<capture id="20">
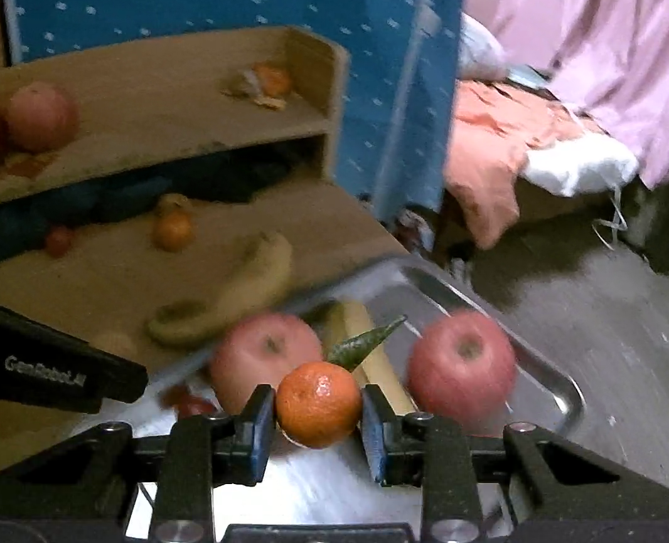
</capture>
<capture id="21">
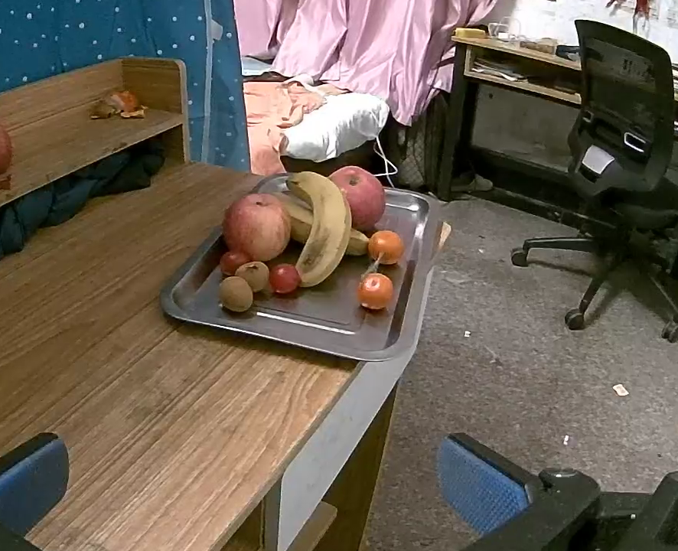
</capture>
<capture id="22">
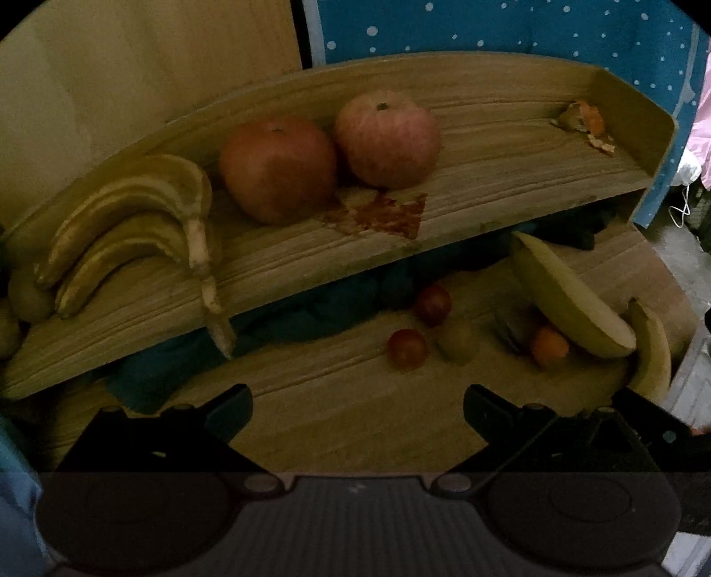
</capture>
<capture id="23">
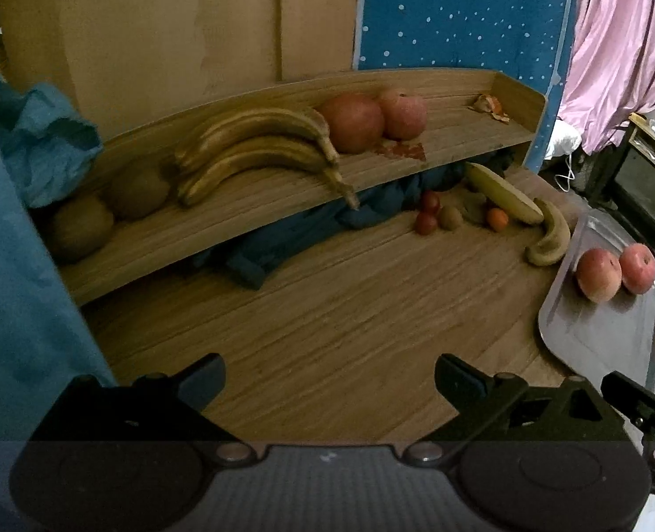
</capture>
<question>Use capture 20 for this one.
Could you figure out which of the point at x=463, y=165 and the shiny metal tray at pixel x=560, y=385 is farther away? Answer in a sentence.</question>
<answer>Of the point at x=463, y=165 and the shiny metal tray at pixel x=560, y=385, the one sitting further away is the point at x=463, y=165.</answer>
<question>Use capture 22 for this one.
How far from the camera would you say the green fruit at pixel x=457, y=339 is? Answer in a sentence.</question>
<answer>The distance between the lens and the green fruit at pixel x=457, y=339 is 7.9 inches.</answer>
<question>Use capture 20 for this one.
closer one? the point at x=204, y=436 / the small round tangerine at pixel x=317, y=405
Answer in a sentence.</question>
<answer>Comparing the point at x=204, y=436 with the small round tangerine at pixel x=317, y=405, the nearer to the camera is the point at x=204, y=436.</answer>
